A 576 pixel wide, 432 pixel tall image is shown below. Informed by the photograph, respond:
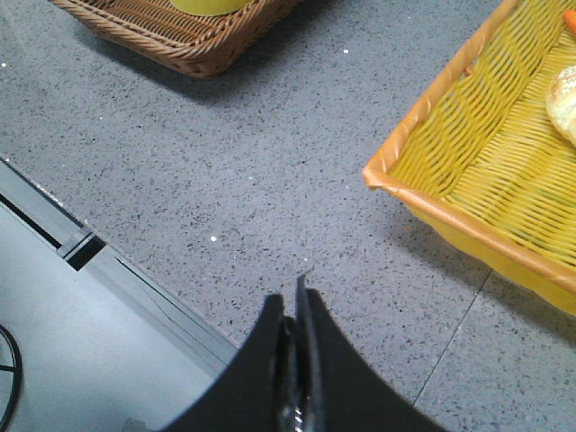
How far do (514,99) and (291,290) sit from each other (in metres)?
0.247

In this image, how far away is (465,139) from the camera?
33.1cm

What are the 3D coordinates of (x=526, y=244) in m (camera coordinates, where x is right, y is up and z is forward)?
(0.161, -0.026, 0.298)

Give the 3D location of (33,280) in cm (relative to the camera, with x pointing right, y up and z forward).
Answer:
(-70.6, -21.0, 125.7)

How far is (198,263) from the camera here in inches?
12.96

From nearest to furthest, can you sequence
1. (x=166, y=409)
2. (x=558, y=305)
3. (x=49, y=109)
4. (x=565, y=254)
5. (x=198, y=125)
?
(x=558, y=305) → (x=565, y=254) → (x=198, y=125) → (x=49, y=109) → (x=166, y=409)

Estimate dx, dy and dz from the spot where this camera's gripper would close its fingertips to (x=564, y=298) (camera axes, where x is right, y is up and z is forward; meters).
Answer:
(0.144, -0.017, 0.118)

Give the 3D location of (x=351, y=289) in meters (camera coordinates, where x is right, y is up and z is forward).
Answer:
(0.046, -0.058, 0.308)

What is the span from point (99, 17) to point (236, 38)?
127 mm

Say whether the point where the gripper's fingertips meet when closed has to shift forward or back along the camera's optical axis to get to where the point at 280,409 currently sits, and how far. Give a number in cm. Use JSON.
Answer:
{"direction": "back", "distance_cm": 4.8}

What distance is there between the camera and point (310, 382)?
0.261ft

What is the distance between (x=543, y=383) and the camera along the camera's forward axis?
0.265 metres

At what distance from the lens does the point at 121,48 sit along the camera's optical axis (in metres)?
0.483

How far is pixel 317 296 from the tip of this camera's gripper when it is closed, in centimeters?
1.5

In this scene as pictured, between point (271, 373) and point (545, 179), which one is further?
point (545, 179)

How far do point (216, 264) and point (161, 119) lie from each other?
6.55 inches

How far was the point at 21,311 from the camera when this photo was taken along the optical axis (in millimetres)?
1205

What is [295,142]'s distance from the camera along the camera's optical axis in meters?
0.388

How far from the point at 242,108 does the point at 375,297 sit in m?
0.216

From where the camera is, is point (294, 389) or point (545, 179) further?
point (545, 179)

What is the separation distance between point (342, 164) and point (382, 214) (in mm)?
58

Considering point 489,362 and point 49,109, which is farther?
point 49,109

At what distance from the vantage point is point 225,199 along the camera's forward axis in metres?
0.360

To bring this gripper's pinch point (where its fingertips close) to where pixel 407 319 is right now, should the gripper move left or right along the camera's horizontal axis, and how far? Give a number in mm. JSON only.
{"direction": "right", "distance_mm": 77}

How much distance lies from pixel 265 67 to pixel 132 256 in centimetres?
22.8

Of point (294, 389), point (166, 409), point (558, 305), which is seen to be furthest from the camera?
point (166, 409)

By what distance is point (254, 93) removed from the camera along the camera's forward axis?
16.78 inches
